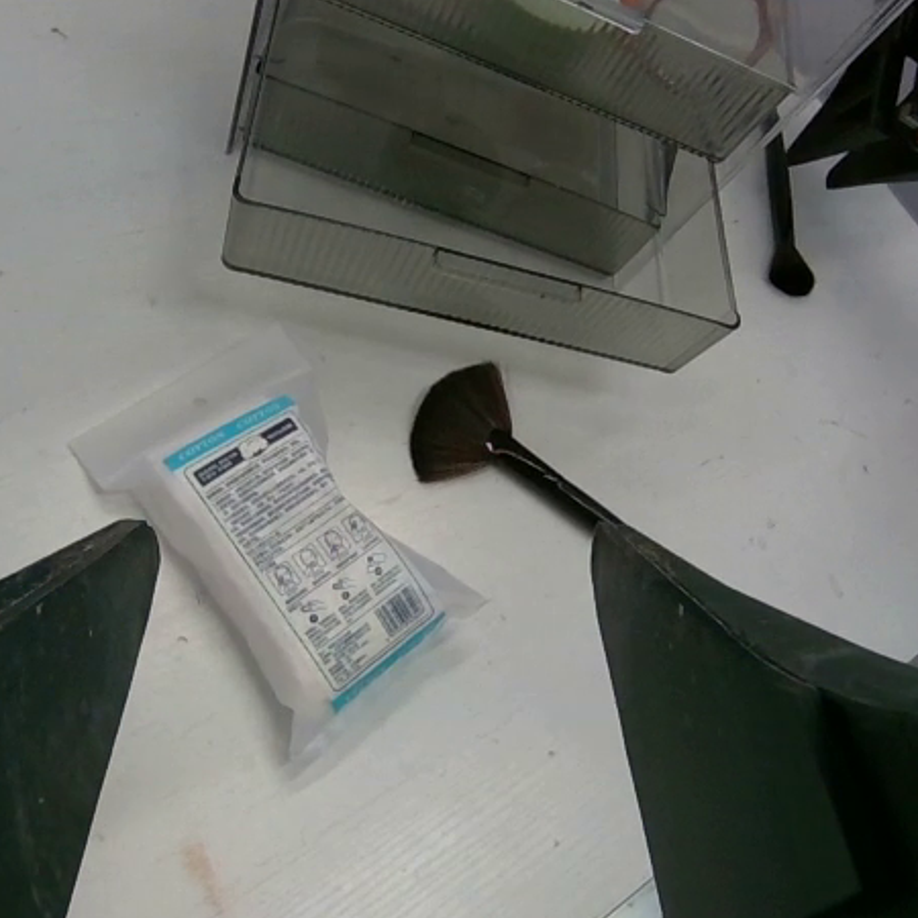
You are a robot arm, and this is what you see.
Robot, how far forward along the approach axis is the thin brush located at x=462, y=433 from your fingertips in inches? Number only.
7.5

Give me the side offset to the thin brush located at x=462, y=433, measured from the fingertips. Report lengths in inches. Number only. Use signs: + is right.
+1.4

